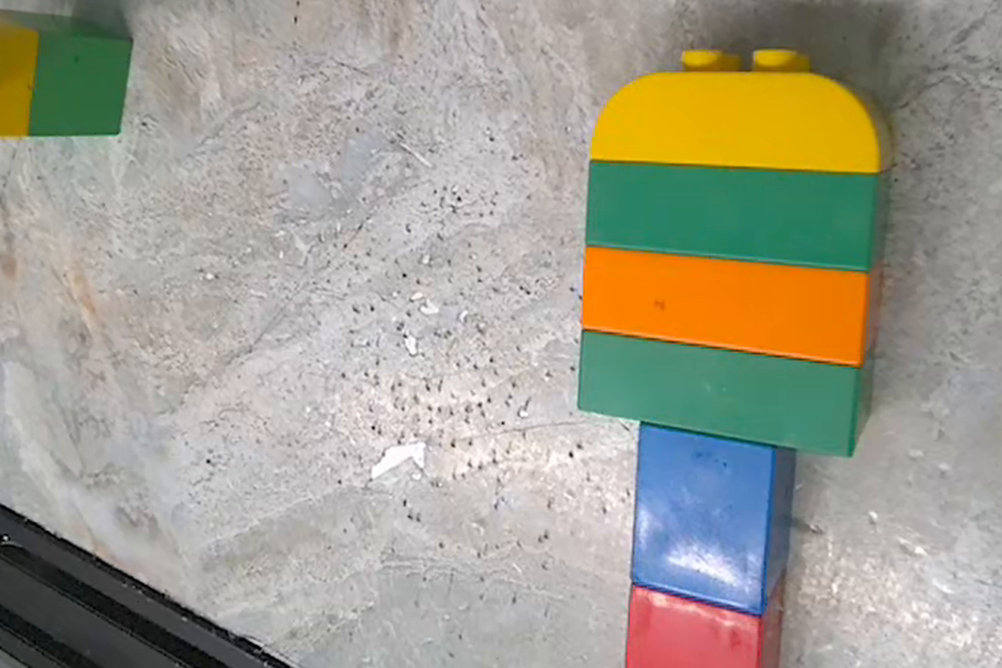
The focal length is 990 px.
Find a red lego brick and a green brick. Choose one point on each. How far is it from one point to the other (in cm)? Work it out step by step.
Red lego brick: pixel (697, 655), depth ≈ 23.7 cm
Green brick: pixel (766, 400), depth ≈ 22.1 cm
Offset across the image ≈ 6.0 cm
Depth offset = 23.7 - 22.1 = 1.6 cm
Distance = √(offset across the image² + depth offset²) = √(6.0² + 1.6²) = 6.2 cm
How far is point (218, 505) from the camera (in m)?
0.349
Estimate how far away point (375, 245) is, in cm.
30.3
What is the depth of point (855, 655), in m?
0.250
